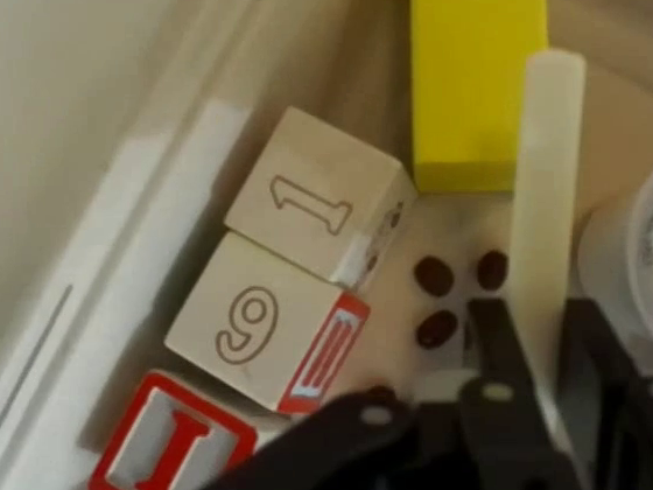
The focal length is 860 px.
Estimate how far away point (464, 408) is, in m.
0.125
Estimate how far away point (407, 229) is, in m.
0.216
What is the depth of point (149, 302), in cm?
19.3
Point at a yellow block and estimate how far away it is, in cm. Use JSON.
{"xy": [478, 9], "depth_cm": 18.9}
